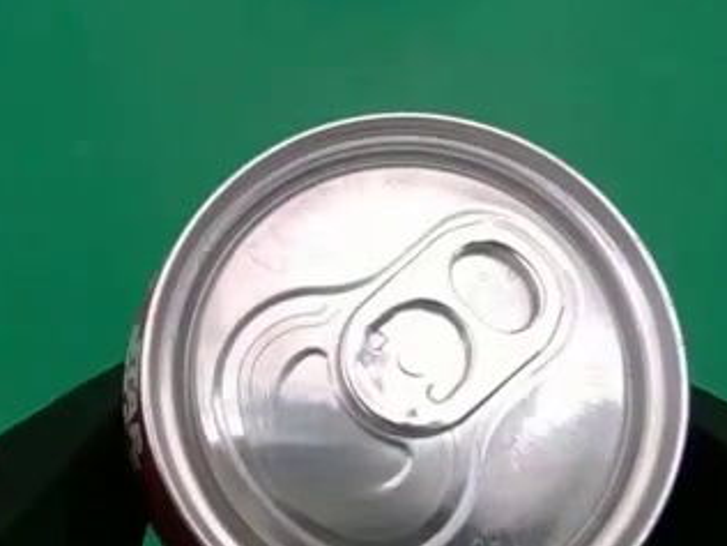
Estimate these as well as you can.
Prompt: Tell me the distance between the surface at (245,298) and the surface at (97,358). Tell me briefly.
Response: About 17.7 cm, straight-line.

Prompt: Tell me the distance between the surface at (3,286) and the surface at (300,125). Tell me briefly.
Response: About 11.5 cm, straight-line.

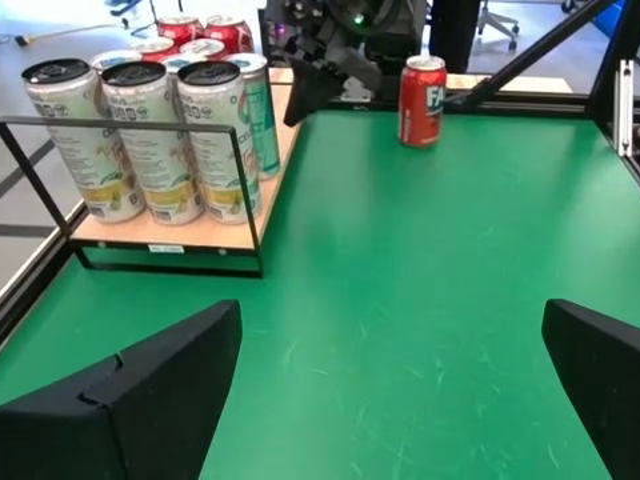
Prompt: Tell me the distance between the surface at (358,306) and the surface at (100,350). Tell me briefly.
Response: About 25.0 cm, straight-line.

Prompt: Tell me the distance between the surface at (528,356) and the surface at (559,278). Tell me briefly.
Response: About 11.8 cm, straight-line.

